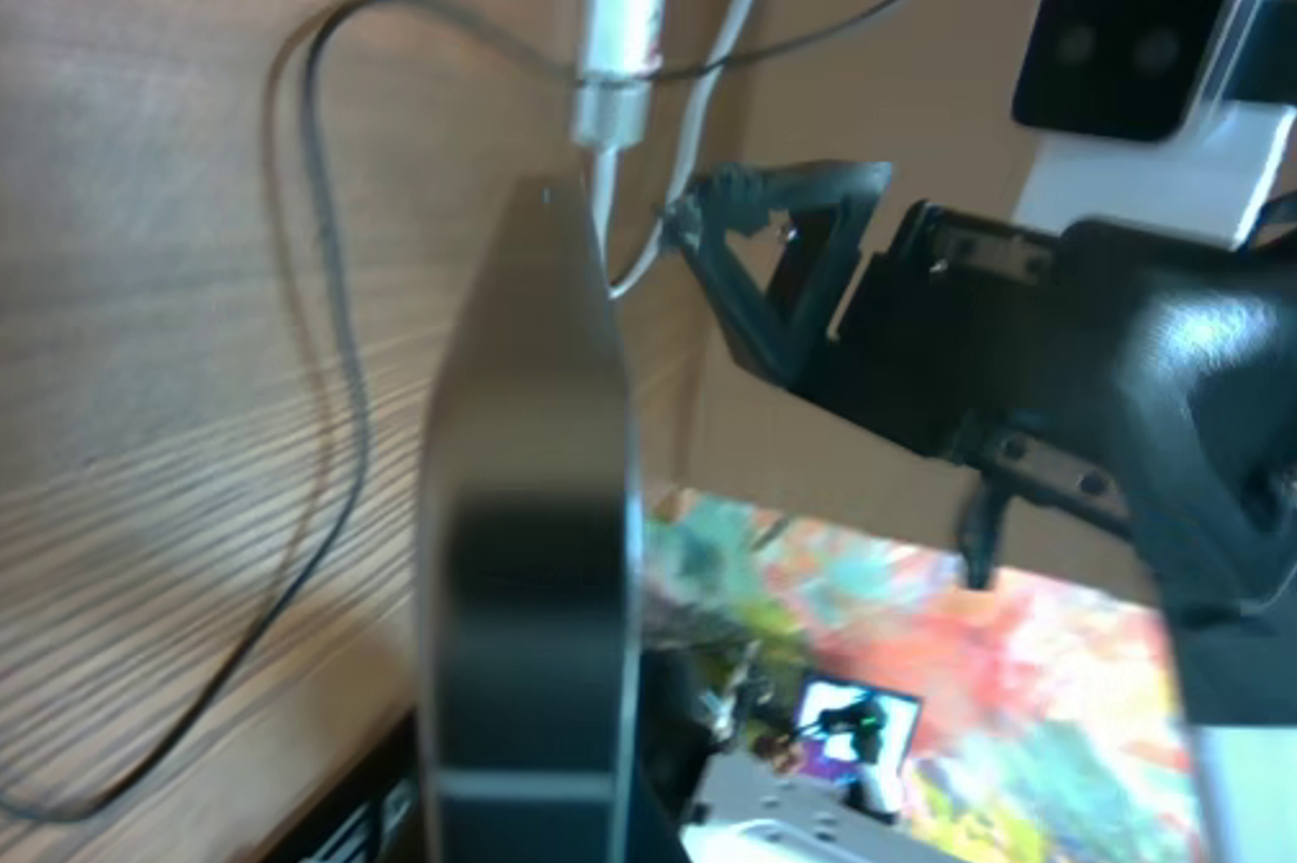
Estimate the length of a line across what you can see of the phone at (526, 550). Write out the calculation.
Actual span ≈ 1.4 cm
Opposite edges: (418, 554), (638, 546)
Span in the image = √((638 - 418)² + (554 - 546)²) = 220 px
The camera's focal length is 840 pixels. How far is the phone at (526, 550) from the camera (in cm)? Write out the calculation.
Distance = focal length · actual span / span in the image = 840 · 1.4 / 220 = 5.3 cm
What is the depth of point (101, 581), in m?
0.260
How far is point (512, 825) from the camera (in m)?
0.061
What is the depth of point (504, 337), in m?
0.064
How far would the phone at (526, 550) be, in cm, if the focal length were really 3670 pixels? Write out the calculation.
Distance = focal length · actual span / span in the image = 3670 · 1.4 / 220 = 23.4 cm
